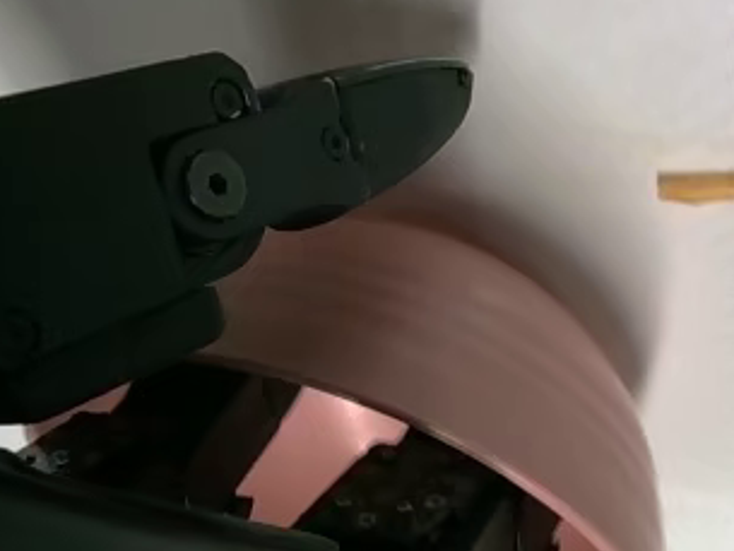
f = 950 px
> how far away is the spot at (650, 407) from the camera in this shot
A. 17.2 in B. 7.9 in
B
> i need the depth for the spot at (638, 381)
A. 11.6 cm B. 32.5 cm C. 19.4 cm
C
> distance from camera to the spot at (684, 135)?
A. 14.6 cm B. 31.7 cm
A
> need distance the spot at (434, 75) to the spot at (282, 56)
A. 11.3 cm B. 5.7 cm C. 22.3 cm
B
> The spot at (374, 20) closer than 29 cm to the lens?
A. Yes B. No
A
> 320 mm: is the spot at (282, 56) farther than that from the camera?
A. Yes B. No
B
